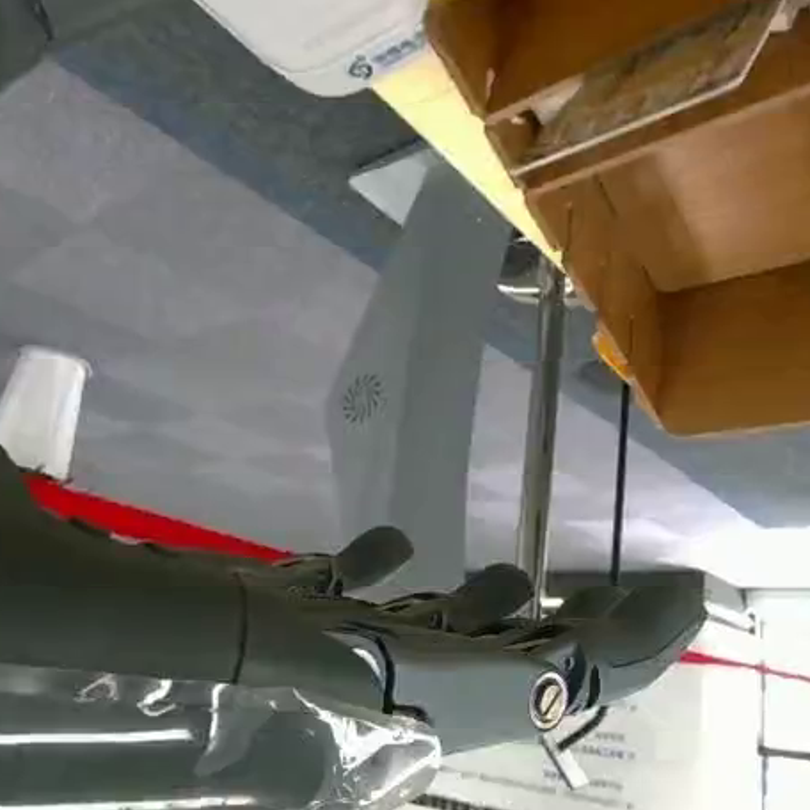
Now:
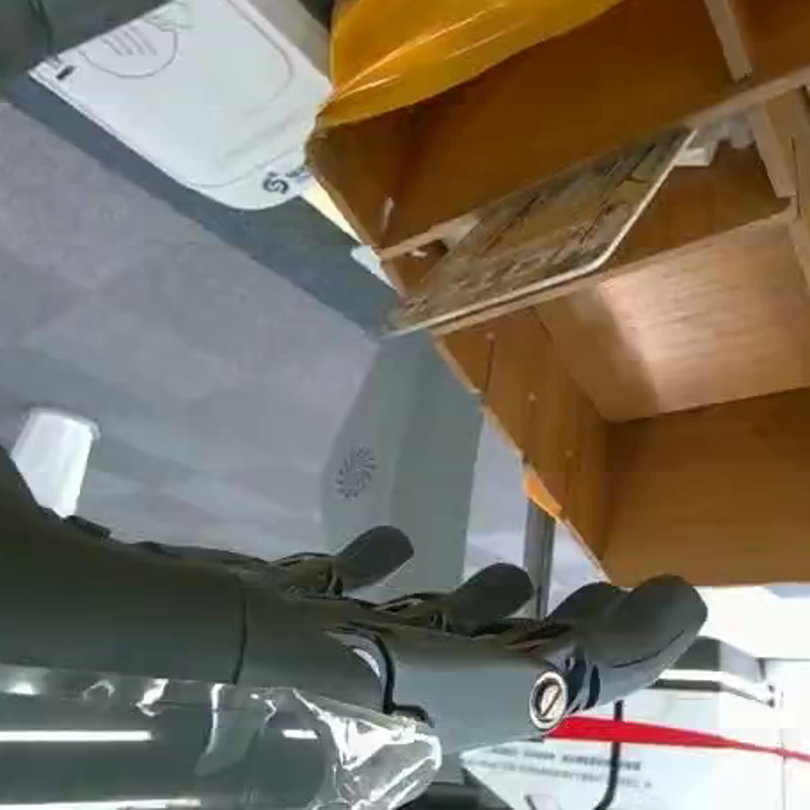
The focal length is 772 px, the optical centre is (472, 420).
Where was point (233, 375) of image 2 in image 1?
[229, 310]
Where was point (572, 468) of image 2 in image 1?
[633, 331]
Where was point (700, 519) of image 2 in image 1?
[750, 372]
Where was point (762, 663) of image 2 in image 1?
[745, 593]
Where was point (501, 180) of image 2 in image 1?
[603, 45]
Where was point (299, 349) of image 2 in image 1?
[296, 282]
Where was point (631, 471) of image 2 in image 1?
[684, 336]
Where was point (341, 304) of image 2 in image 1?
[339, 236]
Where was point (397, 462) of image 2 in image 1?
[403, 388]
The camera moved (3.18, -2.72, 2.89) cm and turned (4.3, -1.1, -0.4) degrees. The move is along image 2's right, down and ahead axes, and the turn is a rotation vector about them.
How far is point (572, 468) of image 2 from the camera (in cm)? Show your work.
Match in image 1: (633, 331)
Lens distortion: small
Without the rotation = (633, 331) rotated by (-4.3, 1.1, 0.4) degrees = (648, 390)
Parallax in y = 390 - 468 = -78 px
Pixels from centre = 390 - 420 = -30 px
Depth = (focal length * move down - pixels from centre * move ahead) / parallax = (772 * (-2.72) - (-30) * 2.89) / (-78) = (-2099.84 - (-86.7)) / (-78) = -2013.14 / (-78) = 25.8 cm
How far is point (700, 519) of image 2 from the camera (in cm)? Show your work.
Match in image 1: (750, 372)
Lens distortion: small
Without the rotation = (750, 372) rotated by (-4.3, 1.1, 0.4) degrees = (766, 432)
Parallax in y = 432 - 519 = -87 px
Pixels from centre = 432 - 420 = 12 px
Depth = (focal length * move down - pixels from centre * move ahead) / parallax = (772 * (-2.72) - 12 * 2.89) / (-87) = (-2099.84 - 34.68) / (-87) = -2134.52 / (-87) = 24.5 cm
